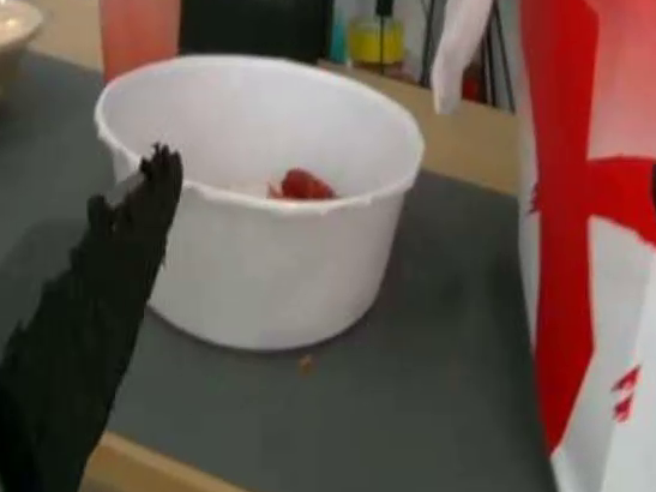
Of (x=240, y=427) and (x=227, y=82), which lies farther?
(x=227, y=82)

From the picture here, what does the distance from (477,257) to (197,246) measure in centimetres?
26.0

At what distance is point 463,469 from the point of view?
331 millimetres

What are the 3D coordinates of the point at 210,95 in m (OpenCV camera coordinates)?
(-0.100, -0.097, 0.502)

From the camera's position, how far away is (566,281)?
28.0 cm

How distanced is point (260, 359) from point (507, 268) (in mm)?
230

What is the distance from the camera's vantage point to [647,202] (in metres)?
0.23

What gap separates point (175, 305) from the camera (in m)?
0.38

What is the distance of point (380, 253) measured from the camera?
15.36 inches

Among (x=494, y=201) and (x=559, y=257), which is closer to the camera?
(x=559, y=257)

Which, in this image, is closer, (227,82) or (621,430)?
(621,430)

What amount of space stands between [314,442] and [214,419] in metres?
0.06

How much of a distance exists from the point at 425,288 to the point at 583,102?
0.22 m

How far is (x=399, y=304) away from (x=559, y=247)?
17.4cm

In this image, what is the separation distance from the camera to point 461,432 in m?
0.35

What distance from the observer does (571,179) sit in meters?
0.27

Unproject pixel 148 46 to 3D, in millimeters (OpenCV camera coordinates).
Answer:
(-158, -133, 516)

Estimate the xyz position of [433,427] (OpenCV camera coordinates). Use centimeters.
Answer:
(6.4, 8.1, 35.4)

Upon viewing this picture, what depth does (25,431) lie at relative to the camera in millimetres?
77

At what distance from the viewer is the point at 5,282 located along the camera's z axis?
8.6 cm

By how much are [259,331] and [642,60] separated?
0.794 feet

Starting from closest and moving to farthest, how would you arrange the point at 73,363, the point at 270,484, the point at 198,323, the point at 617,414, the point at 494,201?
the point at 73,363
the point at 617,414
the point at 270,484
the point at 198,323
the point at 494,201

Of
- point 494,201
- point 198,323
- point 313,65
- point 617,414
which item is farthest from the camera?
point 313,65
